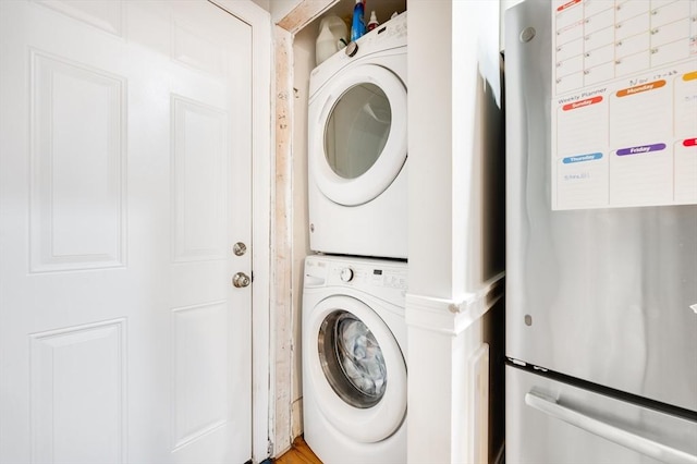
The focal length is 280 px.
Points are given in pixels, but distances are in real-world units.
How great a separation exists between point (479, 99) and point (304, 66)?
101 centimetres

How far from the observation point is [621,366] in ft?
1.98

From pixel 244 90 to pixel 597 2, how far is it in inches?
45.7

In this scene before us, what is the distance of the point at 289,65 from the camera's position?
1347 millimetres

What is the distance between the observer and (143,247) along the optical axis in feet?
3.12

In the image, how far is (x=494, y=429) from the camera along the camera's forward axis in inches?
38.9

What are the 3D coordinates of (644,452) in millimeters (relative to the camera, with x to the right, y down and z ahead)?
(587, 438, 562)

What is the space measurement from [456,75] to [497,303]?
2.50 ft

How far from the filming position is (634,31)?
0.58 metres

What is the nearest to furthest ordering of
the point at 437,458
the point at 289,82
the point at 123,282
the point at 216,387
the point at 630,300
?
the point at 630,300 < the point at 437,458 < the point at 123,282 < the point at 216,387 < the point at 289,82

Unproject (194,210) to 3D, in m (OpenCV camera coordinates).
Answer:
(-0.59, -0.08, 1.08)

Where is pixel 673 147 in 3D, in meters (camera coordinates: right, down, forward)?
(0.63, -0.16, 0.55)

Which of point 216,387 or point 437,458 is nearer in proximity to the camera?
point 437,458

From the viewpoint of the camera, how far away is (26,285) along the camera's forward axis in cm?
75

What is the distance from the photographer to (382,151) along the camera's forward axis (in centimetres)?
105

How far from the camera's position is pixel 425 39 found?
719 millimetres

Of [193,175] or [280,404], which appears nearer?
[193,175]

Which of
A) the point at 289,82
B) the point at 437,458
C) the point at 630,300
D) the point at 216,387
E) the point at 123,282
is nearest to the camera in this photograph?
the point at 630,300

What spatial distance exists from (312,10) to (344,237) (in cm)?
98

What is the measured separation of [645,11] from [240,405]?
1.73 m

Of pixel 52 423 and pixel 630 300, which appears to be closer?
pixel 630 300

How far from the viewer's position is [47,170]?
2.56 ft

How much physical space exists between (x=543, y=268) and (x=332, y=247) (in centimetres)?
79
